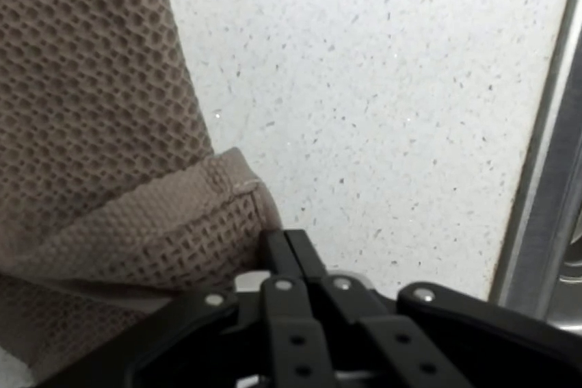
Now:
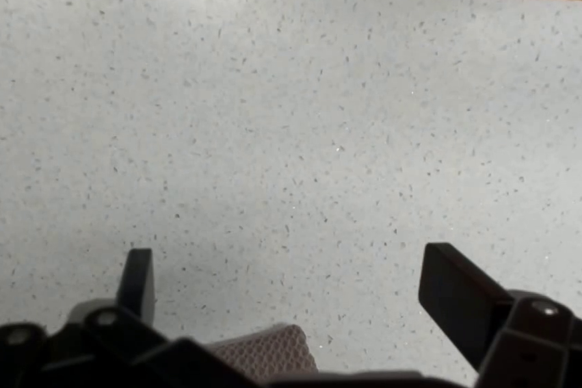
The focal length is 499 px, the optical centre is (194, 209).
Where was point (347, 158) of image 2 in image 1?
out of view
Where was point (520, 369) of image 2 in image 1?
on the gripper
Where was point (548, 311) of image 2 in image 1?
on the gripper
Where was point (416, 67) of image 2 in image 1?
out of view
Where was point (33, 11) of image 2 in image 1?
out of view
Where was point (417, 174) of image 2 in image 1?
out of view
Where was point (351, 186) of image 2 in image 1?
out of view
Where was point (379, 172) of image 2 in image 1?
out of view
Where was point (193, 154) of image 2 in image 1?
out of view
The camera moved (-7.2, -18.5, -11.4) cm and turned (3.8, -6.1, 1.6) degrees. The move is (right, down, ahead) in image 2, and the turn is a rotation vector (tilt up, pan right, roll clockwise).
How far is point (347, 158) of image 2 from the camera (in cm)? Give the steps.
In image 1: out of view, so can't triangulate
Estimated depth: about 28.7 cm
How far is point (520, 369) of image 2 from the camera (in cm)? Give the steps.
In image 1: it moves with the camera, so can't triangulate
Estimated depth: about 8.6 cm
